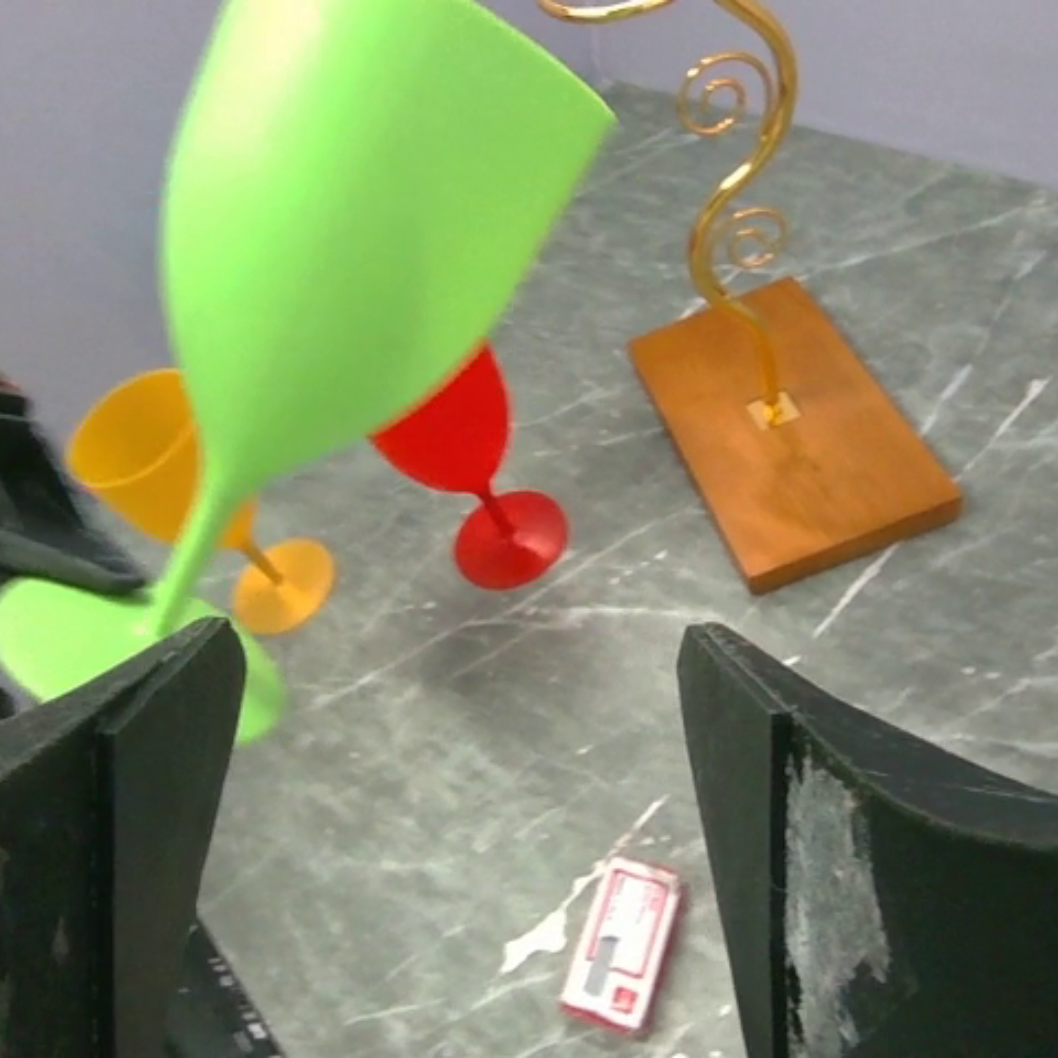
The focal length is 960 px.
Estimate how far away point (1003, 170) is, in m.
0.663
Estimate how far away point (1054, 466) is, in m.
0.515
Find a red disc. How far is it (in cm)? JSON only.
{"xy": [501, 556], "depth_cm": 59.2}
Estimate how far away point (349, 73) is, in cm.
16.8
